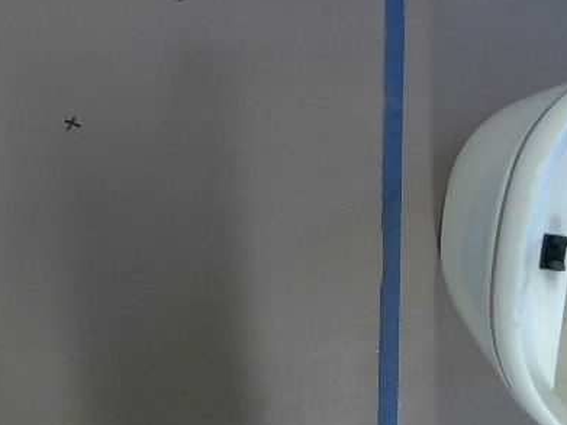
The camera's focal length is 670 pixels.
[request] I'd like the distance from the camera to the spot at (222, 417).
[reply] About 14.4 inches.
[request] So how far away from us is the spot at (474, 359) in this picture?
[reply] It's about 14.1 inches away.
[request] What is the distance between the camera and the spot at (541, 65)?
[reply] Its depth is about 13.3 inches.
[request] is the camera less than 8 inches away from the spot at (83, 173)
[reply] no
